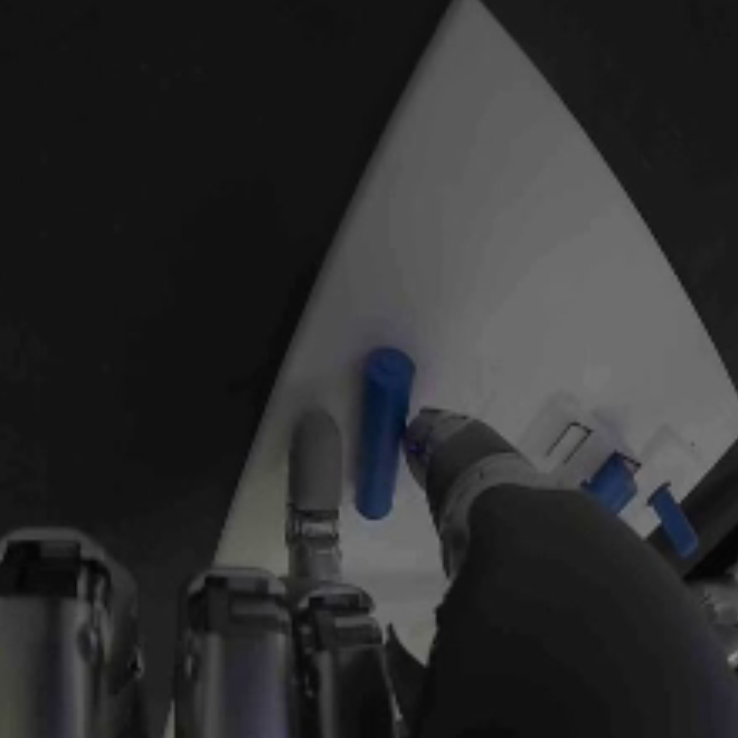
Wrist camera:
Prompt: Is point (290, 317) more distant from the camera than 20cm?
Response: No

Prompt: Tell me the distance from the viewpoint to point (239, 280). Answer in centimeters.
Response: 11.9cm

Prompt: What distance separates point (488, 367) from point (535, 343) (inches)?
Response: 0.8in

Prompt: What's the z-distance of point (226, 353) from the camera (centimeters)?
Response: 12.8cm

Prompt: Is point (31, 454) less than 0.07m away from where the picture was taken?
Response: No

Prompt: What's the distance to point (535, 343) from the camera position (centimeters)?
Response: 16.7cm

